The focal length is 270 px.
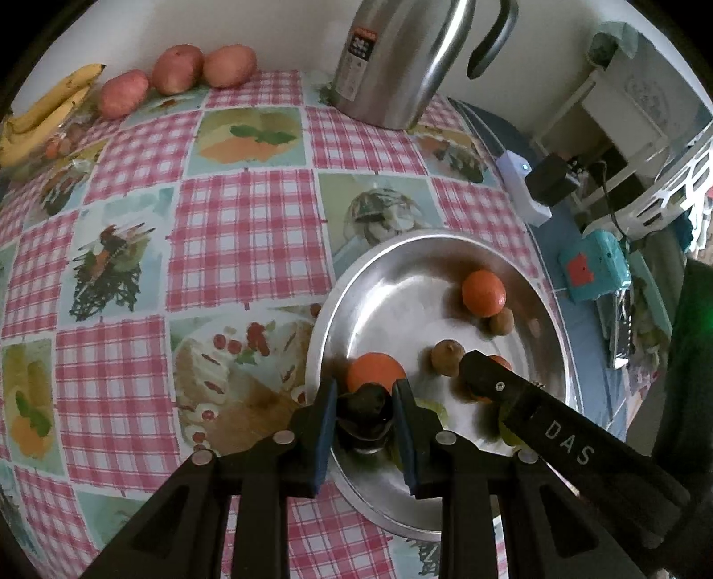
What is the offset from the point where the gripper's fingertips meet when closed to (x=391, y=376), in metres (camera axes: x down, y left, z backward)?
(0.002, -0.018, -0.026)

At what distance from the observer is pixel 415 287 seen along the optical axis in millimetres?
211

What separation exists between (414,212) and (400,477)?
0.222m

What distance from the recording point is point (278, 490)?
58mm

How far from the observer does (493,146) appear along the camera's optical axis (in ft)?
1.118

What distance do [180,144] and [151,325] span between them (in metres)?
0.186

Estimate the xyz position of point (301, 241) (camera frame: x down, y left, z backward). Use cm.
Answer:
(-5.5, 4.5, -19.8)

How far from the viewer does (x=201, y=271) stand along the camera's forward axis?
16.9cm

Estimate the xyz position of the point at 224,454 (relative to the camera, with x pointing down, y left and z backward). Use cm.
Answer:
(8.9, 8.6, -14.0)

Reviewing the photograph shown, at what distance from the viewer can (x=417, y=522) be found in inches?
5.27

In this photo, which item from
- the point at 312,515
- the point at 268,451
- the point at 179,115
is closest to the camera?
the point at 268,451

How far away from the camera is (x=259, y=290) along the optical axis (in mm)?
178

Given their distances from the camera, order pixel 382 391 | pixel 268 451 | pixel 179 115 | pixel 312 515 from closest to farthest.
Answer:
1. pixel 268 451
2. pixel 382 391
3. pixel 312 515
4. pixel 179 115

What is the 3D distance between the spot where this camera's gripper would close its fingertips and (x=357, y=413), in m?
0.017

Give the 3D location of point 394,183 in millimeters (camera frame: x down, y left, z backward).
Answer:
(-126, -32, -243)

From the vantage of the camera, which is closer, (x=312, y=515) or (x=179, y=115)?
(x=312, y=515)

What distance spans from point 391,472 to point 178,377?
0.510 feet

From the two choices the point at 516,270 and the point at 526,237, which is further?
the point at 526,237

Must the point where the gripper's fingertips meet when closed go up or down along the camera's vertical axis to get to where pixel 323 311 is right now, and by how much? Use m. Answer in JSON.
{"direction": "up", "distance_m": 0.036}

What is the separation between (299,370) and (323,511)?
0.099 meters

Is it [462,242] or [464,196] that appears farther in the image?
[464,196]

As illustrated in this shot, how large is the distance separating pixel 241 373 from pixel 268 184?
0.507 ft

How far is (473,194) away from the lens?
27.7 cm

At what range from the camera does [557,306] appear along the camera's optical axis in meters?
0.269

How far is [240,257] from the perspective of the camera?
181 millimetres

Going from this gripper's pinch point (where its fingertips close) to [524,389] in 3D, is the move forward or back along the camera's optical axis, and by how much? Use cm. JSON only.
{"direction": "back", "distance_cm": 4.0}

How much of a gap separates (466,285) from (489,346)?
2.36 inches
